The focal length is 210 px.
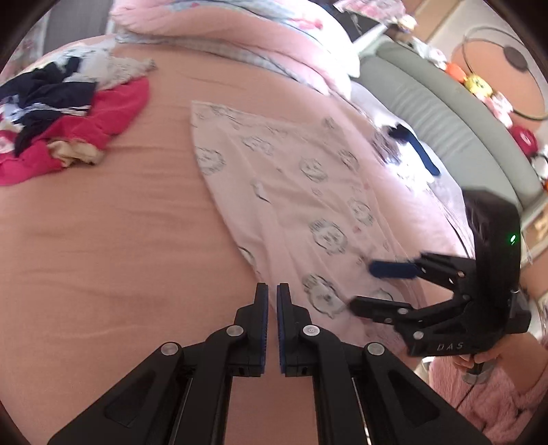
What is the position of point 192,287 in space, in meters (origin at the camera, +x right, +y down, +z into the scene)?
(-0.051, 0.034, 0.128)

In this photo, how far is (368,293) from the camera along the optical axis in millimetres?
181

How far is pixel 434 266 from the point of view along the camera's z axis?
148mm

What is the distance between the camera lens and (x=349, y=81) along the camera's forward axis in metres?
0.620

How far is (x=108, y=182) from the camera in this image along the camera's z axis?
0.135 m

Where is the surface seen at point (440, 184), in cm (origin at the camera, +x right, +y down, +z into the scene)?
(62.3, -18.4, 57.8)

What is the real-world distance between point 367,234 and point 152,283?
0.731ft

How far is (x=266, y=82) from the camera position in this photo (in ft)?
1.478

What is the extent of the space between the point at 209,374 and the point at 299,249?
0.135m

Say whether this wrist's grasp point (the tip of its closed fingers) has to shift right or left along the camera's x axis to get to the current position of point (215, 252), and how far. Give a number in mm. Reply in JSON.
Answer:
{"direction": "left", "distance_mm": 40}

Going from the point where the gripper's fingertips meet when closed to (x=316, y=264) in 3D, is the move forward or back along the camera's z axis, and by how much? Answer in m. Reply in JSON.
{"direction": "forward", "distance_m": 0.046}

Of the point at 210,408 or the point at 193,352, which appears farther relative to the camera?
the point at 193,352

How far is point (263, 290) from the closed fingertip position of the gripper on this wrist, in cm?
2.0

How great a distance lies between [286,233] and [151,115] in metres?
0.225

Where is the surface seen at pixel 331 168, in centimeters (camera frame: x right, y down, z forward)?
(8.4, -9.1, 27.6)

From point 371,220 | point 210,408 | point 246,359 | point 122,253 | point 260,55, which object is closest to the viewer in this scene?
point 210,408

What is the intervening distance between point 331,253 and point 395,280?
0.307 feet

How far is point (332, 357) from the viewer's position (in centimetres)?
6.2

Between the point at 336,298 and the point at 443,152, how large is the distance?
111.3 cm

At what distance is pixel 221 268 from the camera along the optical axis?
144 mm

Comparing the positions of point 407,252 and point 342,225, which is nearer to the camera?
point 342,225

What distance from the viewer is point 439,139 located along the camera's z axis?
0.747 meters

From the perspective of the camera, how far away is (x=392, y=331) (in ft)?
0.536

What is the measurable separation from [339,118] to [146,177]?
1.786ft

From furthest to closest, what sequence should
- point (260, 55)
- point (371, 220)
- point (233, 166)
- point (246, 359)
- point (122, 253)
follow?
point (260, 55)
point (371, 220)
point (233, 166)
point (122, 253)
point (246, 359)

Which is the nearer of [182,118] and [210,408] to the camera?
[210,408]

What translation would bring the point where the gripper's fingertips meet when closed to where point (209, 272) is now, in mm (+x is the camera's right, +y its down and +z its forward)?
(-42, -9, 8)
